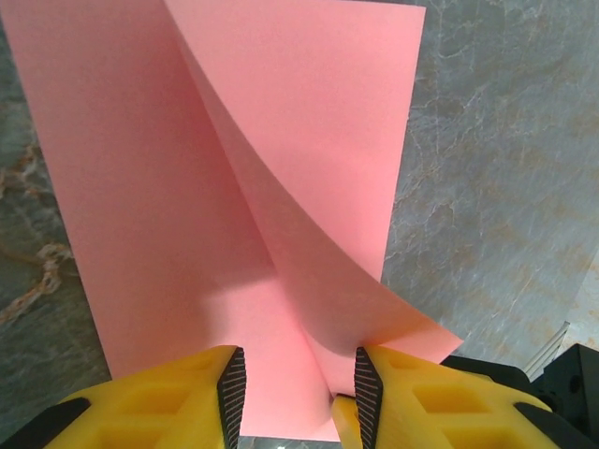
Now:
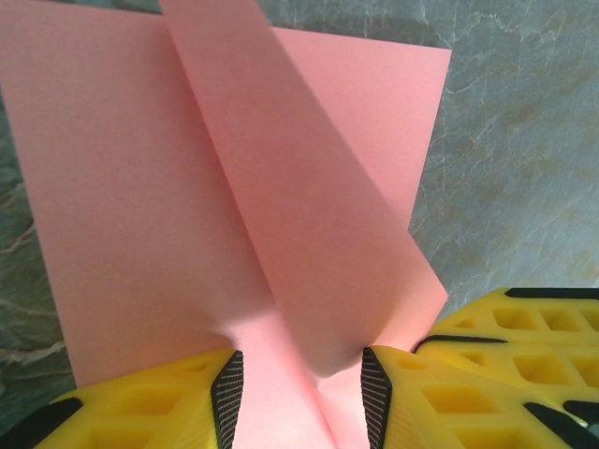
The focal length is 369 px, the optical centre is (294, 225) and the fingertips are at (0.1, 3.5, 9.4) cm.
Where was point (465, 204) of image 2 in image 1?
[458, 169]
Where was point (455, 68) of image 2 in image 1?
[445, 34]
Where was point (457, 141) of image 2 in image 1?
[449, 105]
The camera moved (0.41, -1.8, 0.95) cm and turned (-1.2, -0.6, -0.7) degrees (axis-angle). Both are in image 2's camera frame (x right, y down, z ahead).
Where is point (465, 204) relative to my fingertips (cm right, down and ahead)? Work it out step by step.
Same point in image 1: (458, 169)
Lens distortion: small
Without the rotation = (458, 169) rotated by (1.2, 0.6, 0.7) degrees = (464, 163)
Parallax in y = 163 - 204 = -41 px
Pixels from centre = 163 - 225 = -62 px
Depth = (focal length * move down - pixels from centre * move ahead) / parallax = (369 * (-1.8) - (-62) * 0.95) / (-41) = (-664.2 - (-58.9)) / (-41) = -605.3 / (-41) = 14.8 cm
Right of the camera = (x - centre x) * depth / focal length = (465 - 294) * 14.8 / 369 = 6.9 cm
Down from the camera = (y - centre y) * depth / focal length = (204 - 225) * 14.8 / 369 = -0.8 cm
From the fingertips = (right, down, depth) - fingertips = (6.9, -0.8, 14.8) - (0.1, 3.5, 9.4) = (6.8, -4.3, 5.4) cm
Would closing now pinch that exact spot? no
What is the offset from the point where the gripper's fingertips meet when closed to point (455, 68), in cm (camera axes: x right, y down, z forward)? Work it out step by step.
Same point in image 1: (445, 34)
Lens distortion: small
Without the rotation = (445, 34) rotated by (1.2, 0.6, 0.7) degrees = (454, 25)
Parallax in y = 25 - 68 = -43 px
Pixels from centre = 25 - 225 = -200 px
Depth = (focal length * move down - pixels from centre * move ahead) / parallax = (369 * (-1.8) - (-200) * 0.95) / (-43) = (-664.2 - (-190)) / (-43) = -474.2 / (-43) = 11.0 cm
Right of the camera = (x - centre x) * depth / focal length = (455 - 294) * 11.0 / 369 = 4.8 cm
Down from the camera = (y - centre y) * depth / focal length = (68 - 225) * 11.0 / 369 = -4.7 cm
From the fingertips = (right, down, depth) - fingertips = (4.8, -4.7, 11.0) - (0.1, 3.5, 9.4) = (4.7, -8.2, 1.6) cm
Would closing now pinch that exact spot? no
